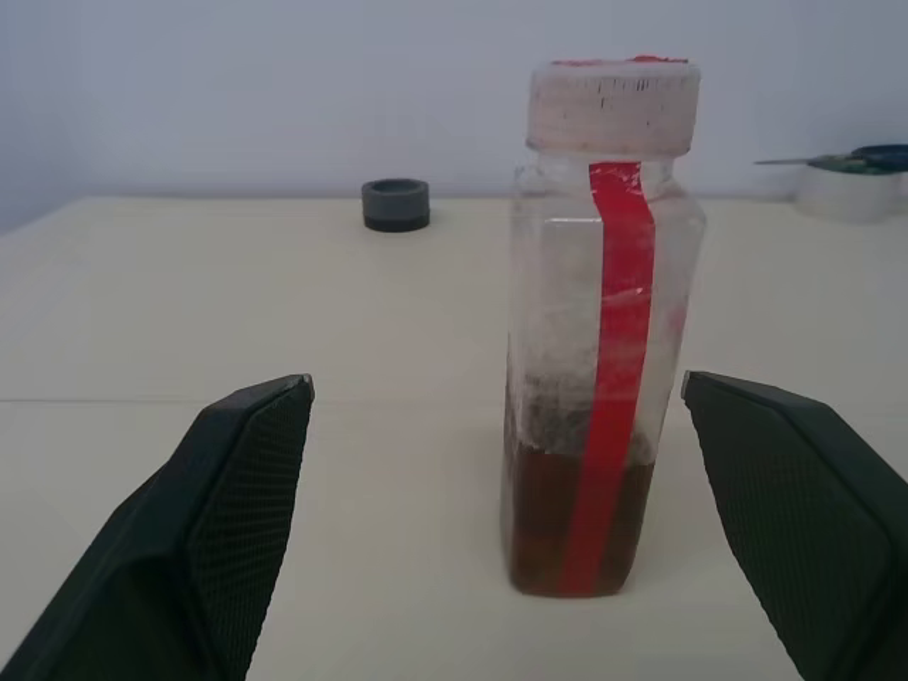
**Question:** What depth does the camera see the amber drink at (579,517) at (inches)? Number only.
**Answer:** 6.5

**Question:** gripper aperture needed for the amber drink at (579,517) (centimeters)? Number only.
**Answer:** 4.4

